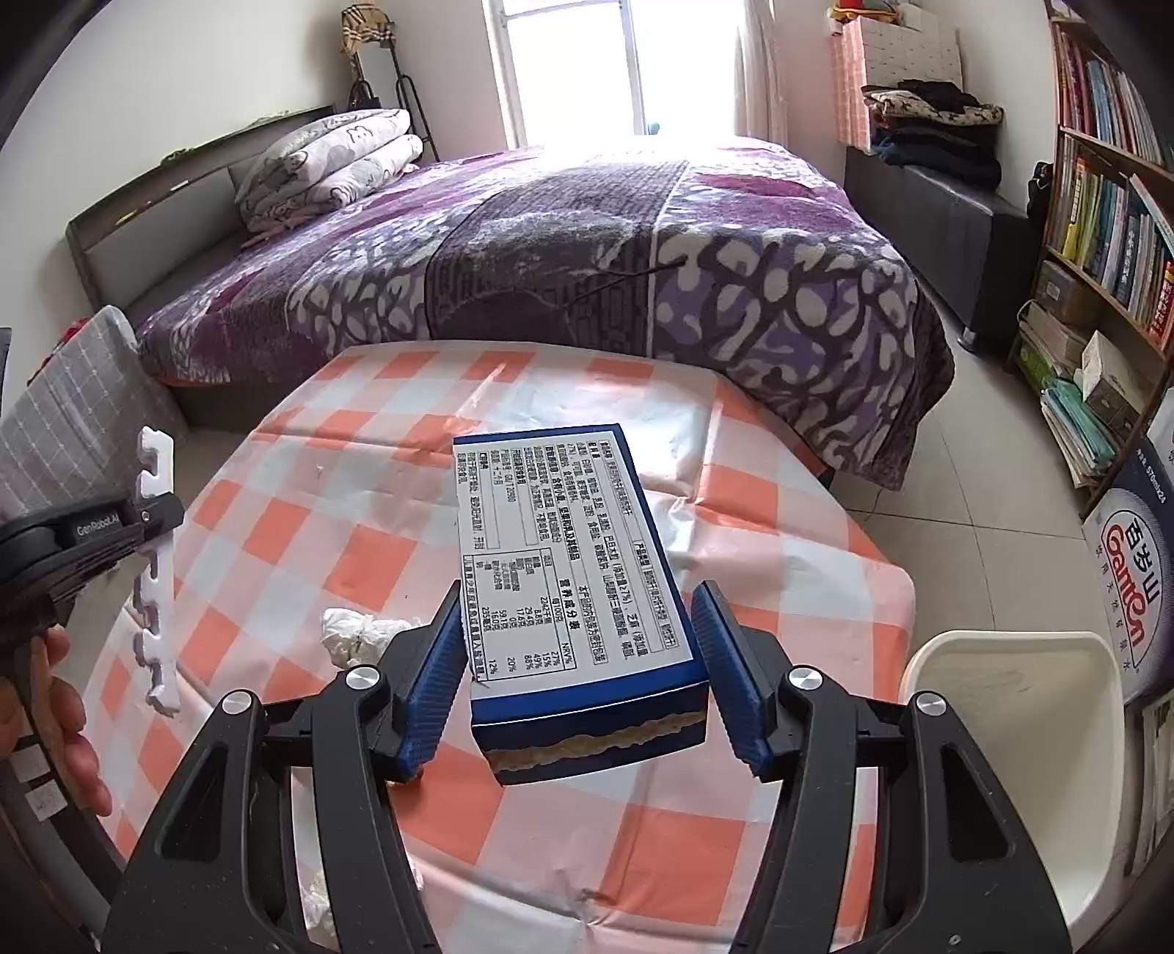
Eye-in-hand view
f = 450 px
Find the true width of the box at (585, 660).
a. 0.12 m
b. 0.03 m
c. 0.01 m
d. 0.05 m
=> d. 0.05 m
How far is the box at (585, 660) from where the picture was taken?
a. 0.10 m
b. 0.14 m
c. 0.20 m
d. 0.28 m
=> a. 0.10 m
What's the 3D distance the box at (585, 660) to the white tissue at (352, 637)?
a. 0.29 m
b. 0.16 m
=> b. 0.16 m
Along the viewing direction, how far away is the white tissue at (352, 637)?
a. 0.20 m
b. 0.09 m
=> a. 0.20 m
